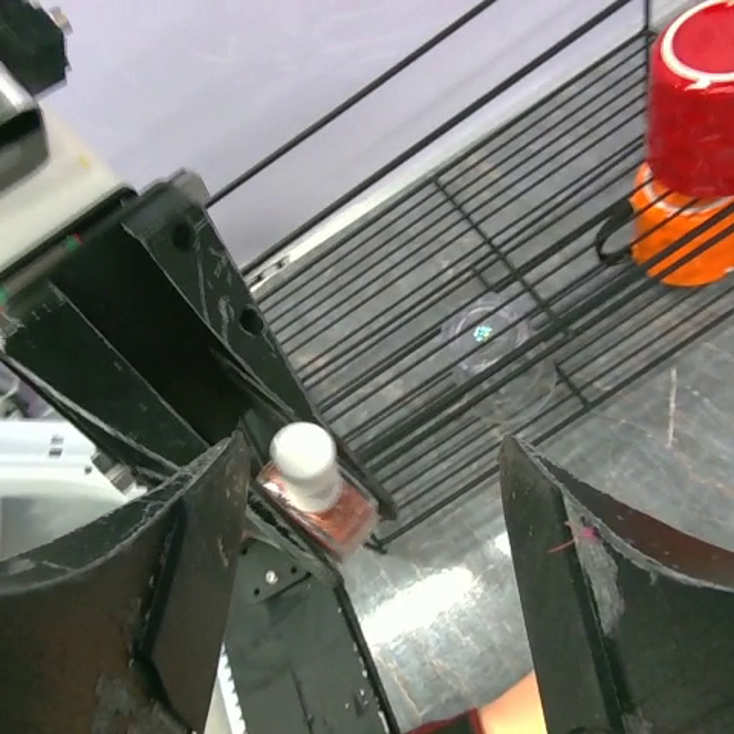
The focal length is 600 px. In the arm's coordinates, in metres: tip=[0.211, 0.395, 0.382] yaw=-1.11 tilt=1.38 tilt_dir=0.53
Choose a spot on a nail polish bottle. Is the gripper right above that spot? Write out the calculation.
Nail polish bottle: at (302, 474)
Going straight down, the gripper lands at: (548, 614)
Error right in the image: about -0.023 m
Error up in the image: about -0.002 m
Image right, in the arm's axes = (cos(yaw), sin(yaw)) = (cos(-1.11), sin(-1.11)) = (0.445, -0.896)
Image up, in the arm's axes = (-sin(yaw), cos(yaw)) = (0.896, 0.445)
Move = error right * image right + error up * image up = -0.023 * (0.445, -0.896) + (-0.002) * (0.896, 0.445) = (-0.012, 0.020) m
New position = tip + move = (0.211, 0.395) + (-0.012, 0.020) = (0.199, 0.415) m
Length of the move = sqrt((-0.012)^2 + 0.020^2) = 0.023 m
Lined up (within 0.02 m)? 0.023 >= 0.02, so no
